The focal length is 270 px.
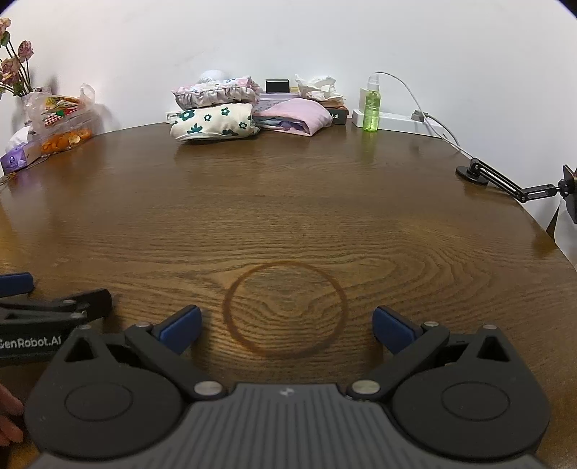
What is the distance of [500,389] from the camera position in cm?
4.4

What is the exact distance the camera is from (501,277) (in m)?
0.183

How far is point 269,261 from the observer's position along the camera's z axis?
0.200 metres

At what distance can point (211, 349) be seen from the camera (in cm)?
14.1

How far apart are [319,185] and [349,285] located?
5.96 inches

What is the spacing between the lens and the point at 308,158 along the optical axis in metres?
0.370

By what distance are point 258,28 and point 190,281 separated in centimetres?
63.6

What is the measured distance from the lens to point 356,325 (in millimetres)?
155

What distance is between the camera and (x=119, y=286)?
6.94 inches

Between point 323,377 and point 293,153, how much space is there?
1.073 feet

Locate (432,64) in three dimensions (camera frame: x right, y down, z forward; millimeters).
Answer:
(361, -460, 496)

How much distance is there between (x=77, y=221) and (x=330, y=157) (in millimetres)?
353

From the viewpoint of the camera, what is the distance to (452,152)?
1.491 feet

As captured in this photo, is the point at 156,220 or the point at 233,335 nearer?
the point at 233,335

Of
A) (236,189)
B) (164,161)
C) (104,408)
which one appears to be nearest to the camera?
(104,408)

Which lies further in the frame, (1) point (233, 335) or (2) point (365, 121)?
(2) point (365, 121)

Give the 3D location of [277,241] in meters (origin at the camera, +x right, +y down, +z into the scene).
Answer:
(-0.009, -0.004, 0.220)
